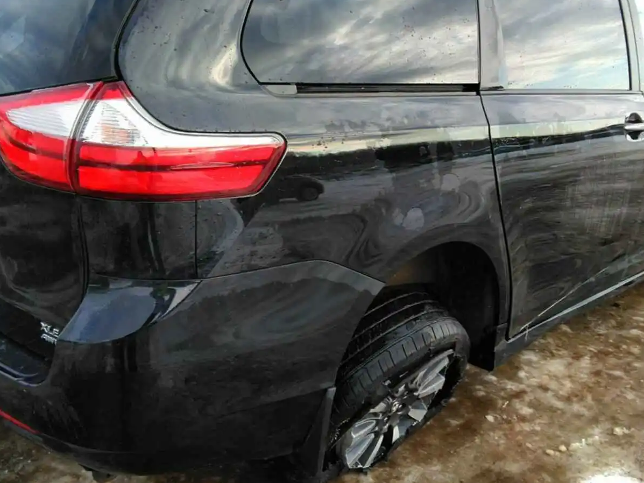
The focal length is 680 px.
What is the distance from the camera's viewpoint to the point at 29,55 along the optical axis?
1633mm

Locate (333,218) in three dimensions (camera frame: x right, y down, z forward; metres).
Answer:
(0.03, -0.06, 1.75)

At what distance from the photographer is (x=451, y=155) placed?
6.69 ft

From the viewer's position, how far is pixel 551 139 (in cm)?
242

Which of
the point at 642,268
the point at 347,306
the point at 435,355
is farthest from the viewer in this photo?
the point at 642,268

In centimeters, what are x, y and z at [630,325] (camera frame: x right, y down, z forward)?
(164, 44, 362)

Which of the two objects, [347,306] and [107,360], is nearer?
[107,360]

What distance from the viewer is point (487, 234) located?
224 cm

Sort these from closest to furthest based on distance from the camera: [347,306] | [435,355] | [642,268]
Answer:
[347,306]
[435,355]
[642,268]

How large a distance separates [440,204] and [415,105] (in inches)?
11.9

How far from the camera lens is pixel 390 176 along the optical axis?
1861mm

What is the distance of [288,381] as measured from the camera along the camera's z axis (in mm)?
1828

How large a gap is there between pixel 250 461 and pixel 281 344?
32.3 inches

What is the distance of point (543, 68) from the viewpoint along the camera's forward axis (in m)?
2.51

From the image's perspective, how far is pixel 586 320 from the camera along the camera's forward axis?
12.0 ft

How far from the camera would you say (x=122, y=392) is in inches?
62.4

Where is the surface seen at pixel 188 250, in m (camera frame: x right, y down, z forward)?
(-0.30, 0.02, 1.55)

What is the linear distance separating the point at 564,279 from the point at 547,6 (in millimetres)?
1094

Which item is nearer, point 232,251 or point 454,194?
point 232,251

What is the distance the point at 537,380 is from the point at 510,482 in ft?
2.35

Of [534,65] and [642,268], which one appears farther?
[642,268]

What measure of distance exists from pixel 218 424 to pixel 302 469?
457 millimetres

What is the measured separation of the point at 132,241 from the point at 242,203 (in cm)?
26
